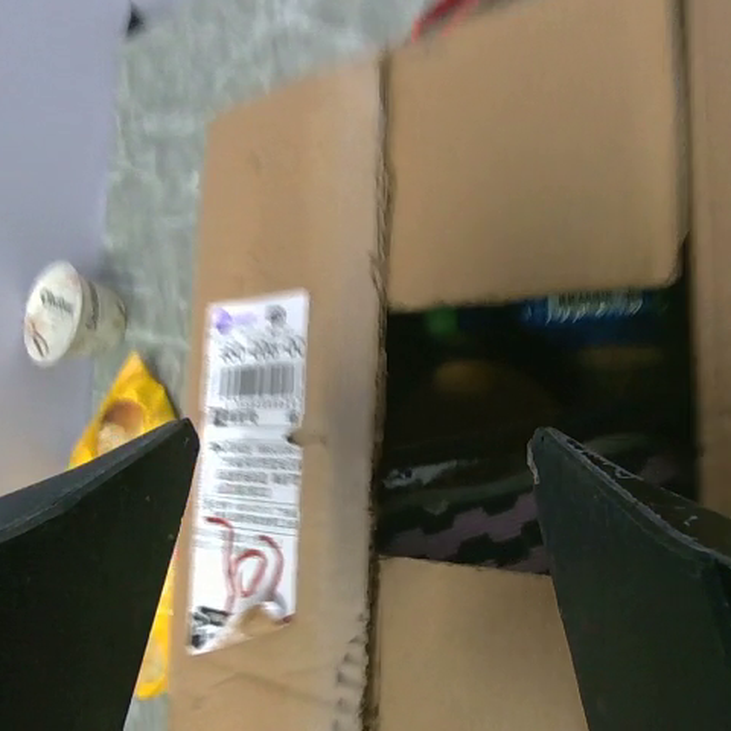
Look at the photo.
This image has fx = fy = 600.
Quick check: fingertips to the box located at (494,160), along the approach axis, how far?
The gripper's remaining advance to be level with the box located at (494,160) is 3.0 inches.
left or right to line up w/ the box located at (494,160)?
With respect to the fingers, the box located at (494,160) is located on the right.
